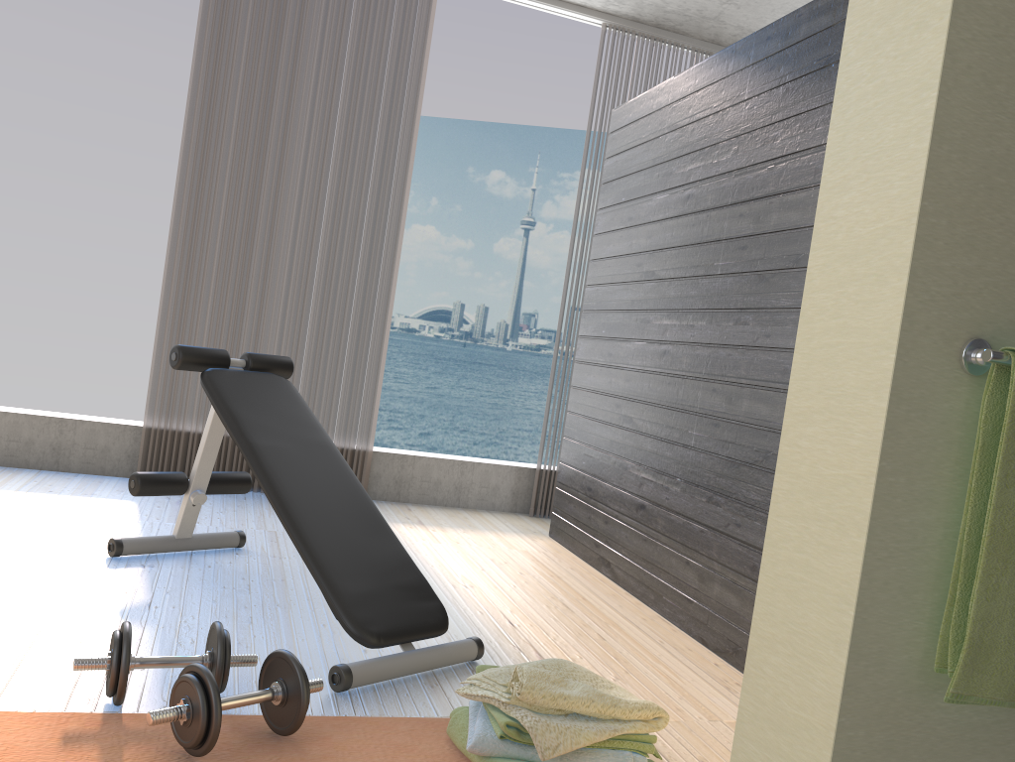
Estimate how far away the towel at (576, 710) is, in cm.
194.8
